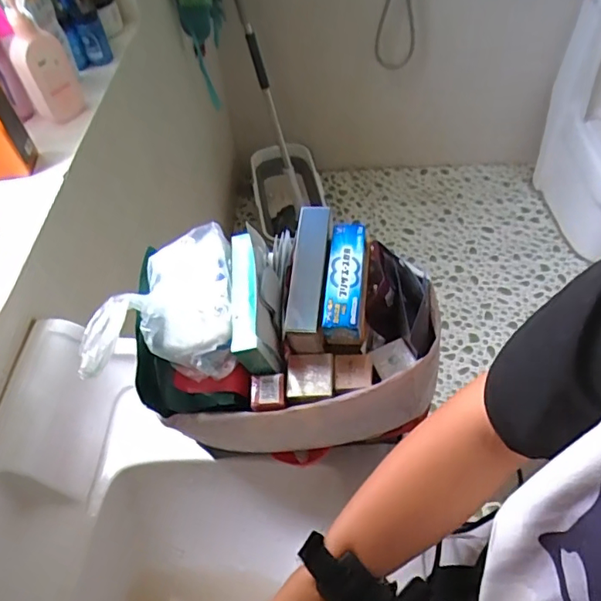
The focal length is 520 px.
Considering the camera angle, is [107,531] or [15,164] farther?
[15,164]

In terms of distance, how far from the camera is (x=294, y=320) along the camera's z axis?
1.458 ft

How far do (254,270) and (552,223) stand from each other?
6.245ft

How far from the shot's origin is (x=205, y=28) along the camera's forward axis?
4.546 feet

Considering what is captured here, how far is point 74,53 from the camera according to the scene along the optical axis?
932 millimetres

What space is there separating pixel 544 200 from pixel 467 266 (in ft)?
1.715

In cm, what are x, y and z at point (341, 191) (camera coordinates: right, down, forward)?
(17.1, -46.1, 219.4)

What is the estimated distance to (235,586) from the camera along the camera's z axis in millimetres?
634

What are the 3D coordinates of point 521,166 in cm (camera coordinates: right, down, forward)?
(95.4, -58.0, 225.4)

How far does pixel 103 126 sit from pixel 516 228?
1.545 metres

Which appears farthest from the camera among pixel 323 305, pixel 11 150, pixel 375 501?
pixel 11 150

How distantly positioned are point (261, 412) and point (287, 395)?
0.029 m

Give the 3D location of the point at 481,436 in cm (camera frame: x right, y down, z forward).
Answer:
(12.4, 9.3, 35.6)

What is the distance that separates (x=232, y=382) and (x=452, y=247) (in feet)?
5.398

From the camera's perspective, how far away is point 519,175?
2199 mm

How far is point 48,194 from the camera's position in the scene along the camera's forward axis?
28.97 inches

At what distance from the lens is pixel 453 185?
88.03 inches

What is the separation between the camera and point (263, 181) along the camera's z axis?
2072 millimetres

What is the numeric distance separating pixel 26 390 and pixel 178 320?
30.6 cm

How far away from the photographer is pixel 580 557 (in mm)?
241

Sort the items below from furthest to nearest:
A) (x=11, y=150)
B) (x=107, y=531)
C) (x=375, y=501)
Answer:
(x=11, y=150) → (x=107, y=531) → (x=375, y=501)

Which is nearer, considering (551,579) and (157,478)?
(551,579)
